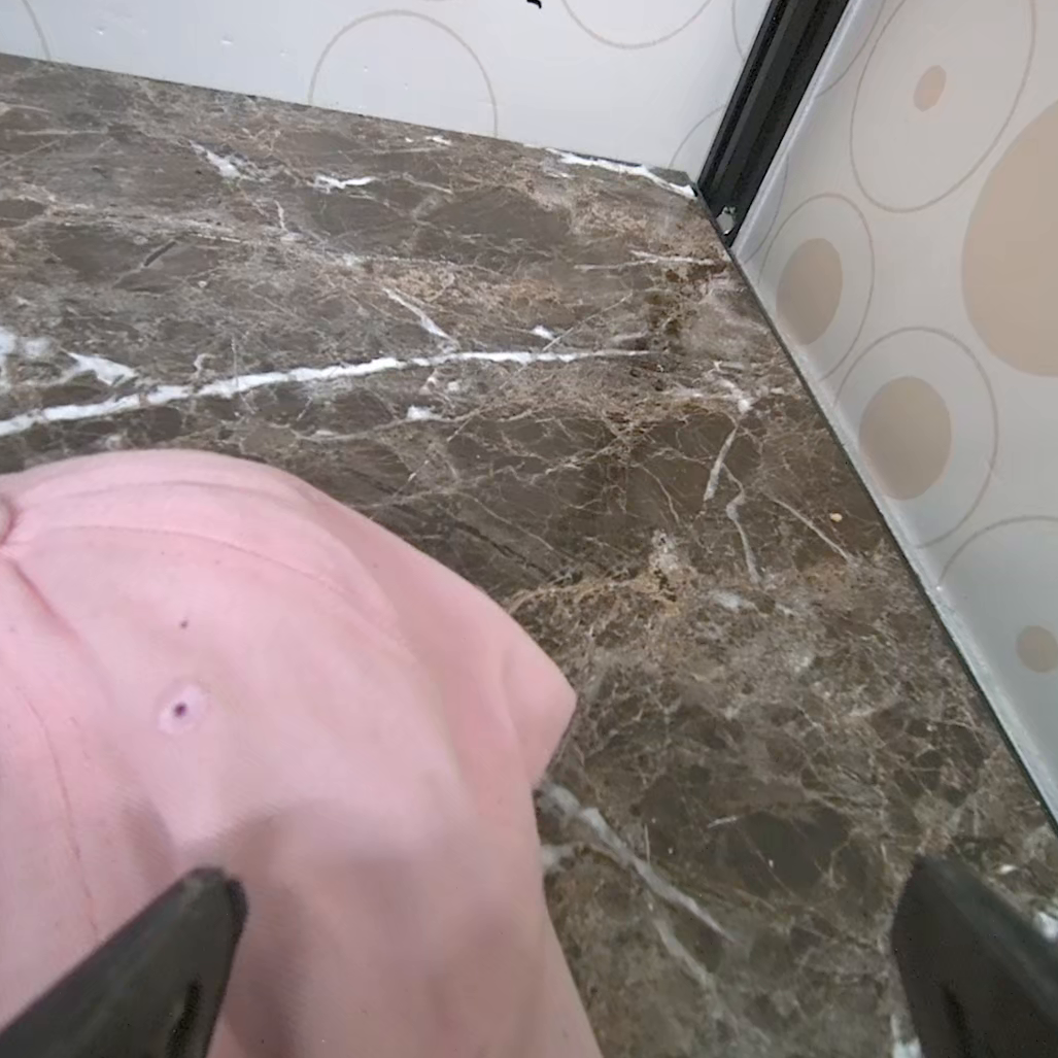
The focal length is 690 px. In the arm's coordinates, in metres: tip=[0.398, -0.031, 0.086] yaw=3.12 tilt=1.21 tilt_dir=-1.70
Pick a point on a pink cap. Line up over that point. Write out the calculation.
Pink cap: at (78, 679)
Going straight down, the gripper lands at: (535, 945)
Offset right in the picture ≈ -0.082 m
Offset up in the picture ≈ 0.031 m
Picture right, in the arm's axes = (cos(yaw), sin(yaw)) = (cos(3.12), sin(3.12)) = (-1.000, 0.022)
Picture up, in the arm's axes = (-sin(yaw), cos(yaw)) = (-0.022, -1.000)
Move = offset right × picture right + offset up × picture up = -0.082 × (-1.000, 0.022) + 0.031 × (-0.022, -1.000) = (0.081, -0.033) m
Target = tip + move = (0.398, -0.031) + (0.081, -0.033) = (0.479, -0.064) m
Length of the move = √(0.081² + (-0.033)²) = 0.087 m
Lined up before moving (within 0.02 m)? 0.087 ≥ 0.02, so no
